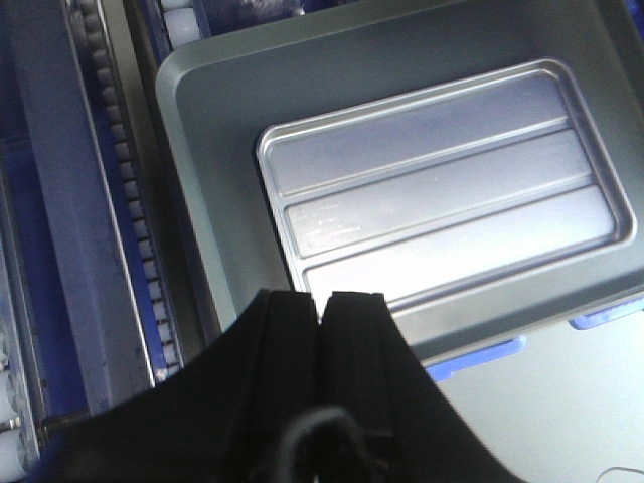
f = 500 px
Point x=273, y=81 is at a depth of 34.3 cm.
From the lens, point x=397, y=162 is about 33.9 cm away.
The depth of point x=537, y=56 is 36.6 cm.
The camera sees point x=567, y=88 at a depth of 36.1 cm.
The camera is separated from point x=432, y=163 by 34.1 cm.
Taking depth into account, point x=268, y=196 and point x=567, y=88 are 23.0 cm apart.
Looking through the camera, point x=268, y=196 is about 31.5 cm away.
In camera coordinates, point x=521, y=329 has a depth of 32.8 cm.
